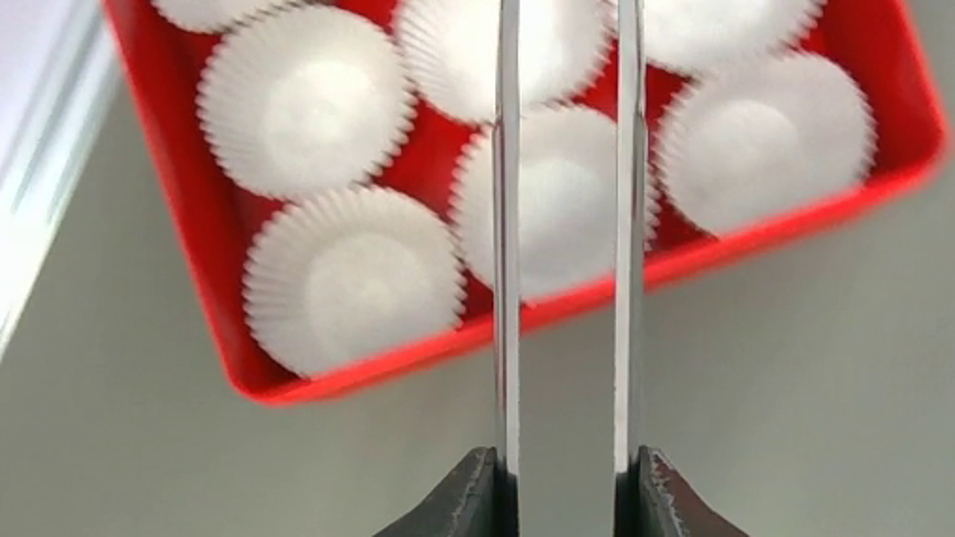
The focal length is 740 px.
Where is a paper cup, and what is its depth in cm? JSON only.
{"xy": [307, 98], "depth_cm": 28.3}
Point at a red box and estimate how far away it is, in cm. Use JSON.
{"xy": [867, 32], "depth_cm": 26.1}
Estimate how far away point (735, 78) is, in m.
0.27
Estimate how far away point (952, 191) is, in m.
0.29
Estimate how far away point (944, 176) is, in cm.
29.5
